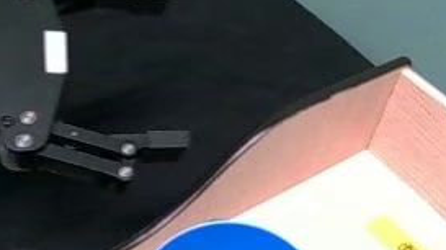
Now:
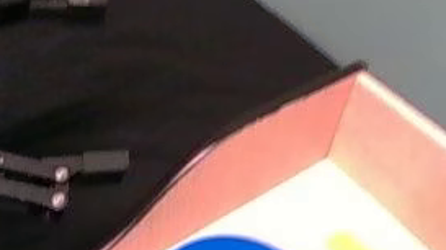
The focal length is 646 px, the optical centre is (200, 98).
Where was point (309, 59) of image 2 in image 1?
[346, 58]
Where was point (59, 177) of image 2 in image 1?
[126, 152]
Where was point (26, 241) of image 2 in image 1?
[78, 217]
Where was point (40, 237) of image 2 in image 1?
[96, 210]
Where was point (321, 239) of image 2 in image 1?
[362, 222]
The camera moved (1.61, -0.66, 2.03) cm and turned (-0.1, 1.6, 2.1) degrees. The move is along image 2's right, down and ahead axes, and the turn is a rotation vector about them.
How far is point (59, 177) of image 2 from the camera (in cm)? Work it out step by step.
In image 1: (126, 152)
Lens distortion: small
Without the rotation = (126, 152) rotated by (0.1, -1.6, -2.1) degrees = (110, 154)
Parallax in x = 110 - 59 = 51 px
Pixels from centre = 110 - 200 = -90 px
Depth = (focal length * move right - pixels from centre * move ahead) / parallax = (646 * 1.61 - (-90) * 2.03) / 51 = (1040.06 - (-182.7)) / 51 = 1222.76 / 51 = 24.0 cm
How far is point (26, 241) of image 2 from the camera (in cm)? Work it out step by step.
In image 1: (78, 217)
Lens distortion: small
Without the rotation = (78, 217) rotated by (0.1, -1.6, -2.1) degrees = (64, 221)
Parallax in x = 64 - 26 = 38 px
Pixels from centre = 64 - 200 = -136 px
Depth = (focal length * move right - pixels from centre * move ahead) / parallax = (646 * 1.61 - (-136) * 2.03) / 38 = (1040.06 - (-276.08)) / 38 = 1316.14 / 38 = 34.6 cm
